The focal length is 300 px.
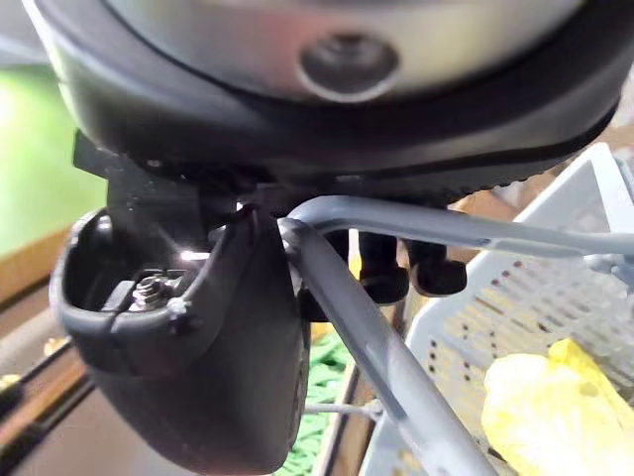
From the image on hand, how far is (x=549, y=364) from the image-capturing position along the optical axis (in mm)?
237

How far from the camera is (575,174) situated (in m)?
0.20

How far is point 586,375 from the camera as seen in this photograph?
0.22 metres

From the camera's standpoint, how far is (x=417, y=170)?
0.205 feet

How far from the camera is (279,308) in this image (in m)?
0.07

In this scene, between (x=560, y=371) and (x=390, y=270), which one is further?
(x=560, y=371)

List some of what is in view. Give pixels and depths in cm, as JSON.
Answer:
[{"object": "grey handle", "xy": [446, 226], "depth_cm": 8.8}]

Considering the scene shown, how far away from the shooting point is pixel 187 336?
0.04 m

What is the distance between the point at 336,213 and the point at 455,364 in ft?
0.87

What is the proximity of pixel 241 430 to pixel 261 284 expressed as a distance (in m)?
0.03

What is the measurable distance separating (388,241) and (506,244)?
39mm

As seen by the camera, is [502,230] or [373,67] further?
[502,230]

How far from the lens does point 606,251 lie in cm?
12.0

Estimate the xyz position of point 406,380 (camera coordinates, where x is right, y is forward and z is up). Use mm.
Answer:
(19, 69, -32)

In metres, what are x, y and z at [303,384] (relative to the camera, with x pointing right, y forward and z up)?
(-0.006, 0.091, -0.043)

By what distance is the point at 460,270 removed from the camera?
0.371ft

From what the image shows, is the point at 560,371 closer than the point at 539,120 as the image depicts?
No

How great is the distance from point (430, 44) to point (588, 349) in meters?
0.32
